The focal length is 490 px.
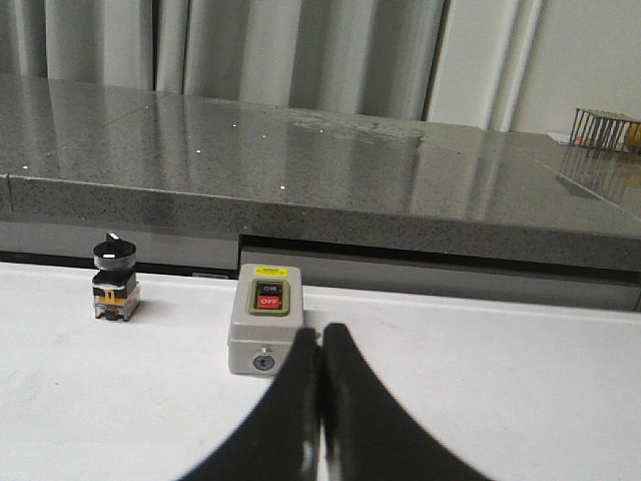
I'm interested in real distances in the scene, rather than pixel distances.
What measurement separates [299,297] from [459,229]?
0.645ft

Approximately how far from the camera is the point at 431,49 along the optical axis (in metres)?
1.081

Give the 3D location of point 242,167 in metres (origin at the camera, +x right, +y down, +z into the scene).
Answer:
(-0.092, -0.075, 0.607)

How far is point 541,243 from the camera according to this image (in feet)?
1.728

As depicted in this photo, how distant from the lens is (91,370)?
382 millimetres

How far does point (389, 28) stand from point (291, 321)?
0.876 m

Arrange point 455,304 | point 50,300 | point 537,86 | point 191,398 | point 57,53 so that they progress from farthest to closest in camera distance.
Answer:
point 537,86, point 57,53, point 455,304, point 50,300, point 191,398

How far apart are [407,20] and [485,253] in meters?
0.726

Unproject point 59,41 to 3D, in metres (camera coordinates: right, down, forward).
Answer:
(-0.527, -0.383, 1.017)

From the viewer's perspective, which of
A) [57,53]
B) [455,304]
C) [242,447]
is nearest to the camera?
[242,447]

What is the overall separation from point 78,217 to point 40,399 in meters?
0.203

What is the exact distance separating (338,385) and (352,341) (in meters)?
0.016

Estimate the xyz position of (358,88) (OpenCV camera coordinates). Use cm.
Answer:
(9.0, -31.2, 110.1)

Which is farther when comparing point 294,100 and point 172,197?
point 294,100

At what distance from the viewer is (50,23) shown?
100.0cm

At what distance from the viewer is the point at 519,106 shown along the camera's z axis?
1.122 meters

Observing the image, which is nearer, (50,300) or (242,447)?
(242,447)

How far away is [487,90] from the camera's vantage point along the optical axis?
3.620 ft

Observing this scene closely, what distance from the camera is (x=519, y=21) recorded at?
1.050 meters

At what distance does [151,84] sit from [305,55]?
339 mm

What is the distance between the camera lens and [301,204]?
0.505 m

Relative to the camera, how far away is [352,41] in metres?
1.080
